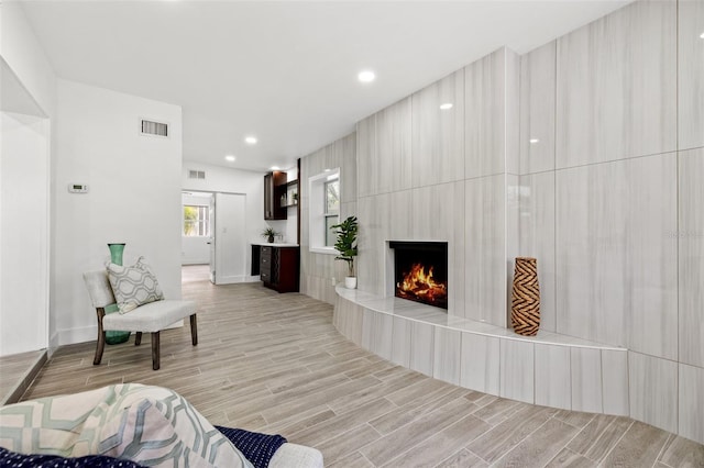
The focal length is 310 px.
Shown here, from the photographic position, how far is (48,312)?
8.83 ft

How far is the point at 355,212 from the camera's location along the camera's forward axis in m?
4.54

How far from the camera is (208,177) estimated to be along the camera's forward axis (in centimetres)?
666

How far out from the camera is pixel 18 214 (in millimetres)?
2551

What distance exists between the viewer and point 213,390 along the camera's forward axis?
2186 mm

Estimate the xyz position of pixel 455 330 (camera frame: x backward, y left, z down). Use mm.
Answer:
(-2348, -790, 731)

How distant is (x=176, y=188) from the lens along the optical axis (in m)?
3.65

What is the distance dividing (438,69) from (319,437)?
3005 millimetres

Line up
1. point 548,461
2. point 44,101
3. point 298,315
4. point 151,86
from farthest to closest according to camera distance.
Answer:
1. point 298,315
2. point 151,86
3. point 44,101
4. point 548,461

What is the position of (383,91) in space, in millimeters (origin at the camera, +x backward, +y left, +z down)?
(-3262, -331, -1503)

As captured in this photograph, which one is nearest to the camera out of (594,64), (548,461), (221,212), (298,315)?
(548,461)

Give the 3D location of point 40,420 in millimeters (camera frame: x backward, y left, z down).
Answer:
(-511, 516, 308)

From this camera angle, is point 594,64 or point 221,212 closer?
point 594,64

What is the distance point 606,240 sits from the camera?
6.82 ft

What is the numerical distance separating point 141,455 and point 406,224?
9.98 feet

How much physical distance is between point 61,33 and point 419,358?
3.77m

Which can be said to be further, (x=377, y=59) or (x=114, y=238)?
(x=114, y=238)

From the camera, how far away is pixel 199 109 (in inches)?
147

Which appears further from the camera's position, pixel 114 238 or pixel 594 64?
pixel 114 238

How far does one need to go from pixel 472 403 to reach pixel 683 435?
1093 millimetres

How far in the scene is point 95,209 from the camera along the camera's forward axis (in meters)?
3.21

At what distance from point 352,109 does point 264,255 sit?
3927mm

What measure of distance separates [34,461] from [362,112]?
3894 millimetres
